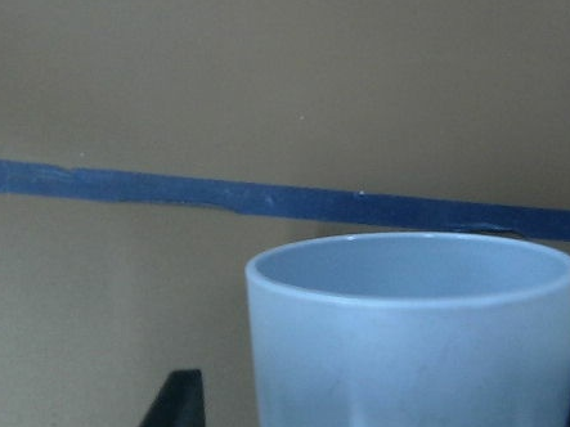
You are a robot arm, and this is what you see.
Quick sanity check: is the cup closer than 22 mm to the end effector tips? Yes or no? No.
